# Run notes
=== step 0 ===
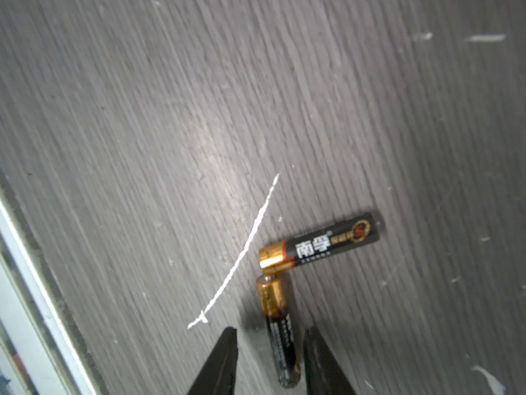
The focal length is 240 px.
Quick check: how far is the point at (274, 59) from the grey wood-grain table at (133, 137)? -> around 2.6 inches
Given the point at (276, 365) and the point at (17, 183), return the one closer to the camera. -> the point at (276, 365)
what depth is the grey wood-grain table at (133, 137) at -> around 4.0 inches
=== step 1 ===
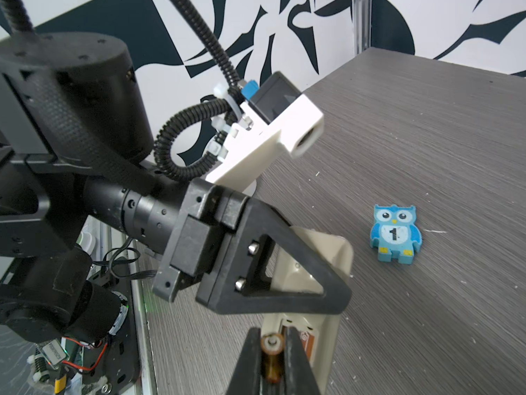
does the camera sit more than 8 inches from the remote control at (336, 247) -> no
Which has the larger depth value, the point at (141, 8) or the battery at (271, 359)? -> the point at (141, 8)
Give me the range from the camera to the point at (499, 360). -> around 7.7 inches
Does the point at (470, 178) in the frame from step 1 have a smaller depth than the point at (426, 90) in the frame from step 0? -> no
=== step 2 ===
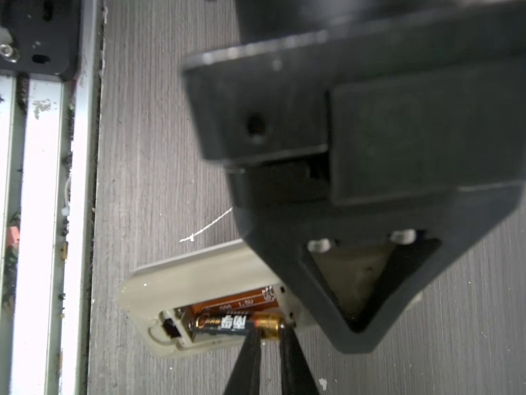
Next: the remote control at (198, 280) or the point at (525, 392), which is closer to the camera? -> the remote control at (198, 280)
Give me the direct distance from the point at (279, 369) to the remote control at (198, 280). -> around 6.3 inches
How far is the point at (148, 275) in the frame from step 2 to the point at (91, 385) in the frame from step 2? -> around 5.9 inches
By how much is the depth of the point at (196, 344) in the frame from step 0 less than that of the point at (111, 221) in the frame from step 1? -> 2.5 inches
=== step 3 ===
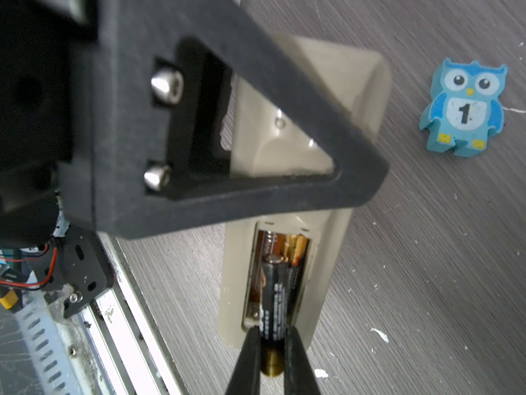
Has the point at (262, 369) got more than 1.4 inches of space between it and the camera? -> yes
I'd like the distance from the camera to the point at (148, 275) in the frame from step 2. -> around 4.0 inches
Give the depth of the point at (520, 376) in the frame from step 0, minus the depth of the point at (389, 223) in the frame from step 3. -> -4.8 inches
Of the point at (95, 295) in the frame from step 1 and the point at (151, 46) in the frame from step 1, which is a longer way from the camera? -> the point at (151, 46) in the frame from step 1
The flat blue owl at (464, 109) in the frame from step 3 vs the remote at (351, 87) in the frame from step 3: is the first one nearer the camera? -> no
